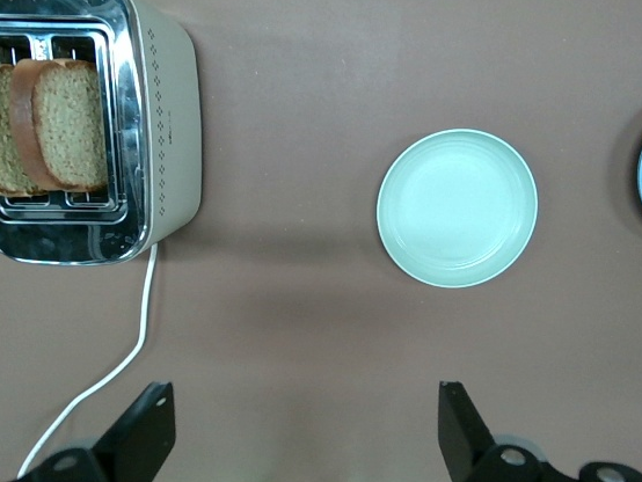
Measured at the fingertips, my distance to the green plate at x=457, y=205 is 44.2 cm.
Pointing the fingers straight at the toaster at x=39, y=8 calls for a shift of 22.5 cm to the left and 21.4 cm up.
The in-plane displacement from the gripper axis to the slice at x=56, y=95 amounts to 20.7 cm to the left and 14.4 cm up.
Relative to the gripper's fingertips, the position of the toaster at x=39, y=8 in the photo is higher.
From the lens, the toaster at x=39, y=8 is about 35.3 cm away.
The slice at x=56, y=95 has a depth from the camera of 34.5 cm.
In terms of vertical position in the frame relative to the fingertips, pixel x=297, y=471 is further down.
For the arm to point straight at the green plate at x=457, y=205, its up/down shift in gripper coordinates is 4.7 cm up.
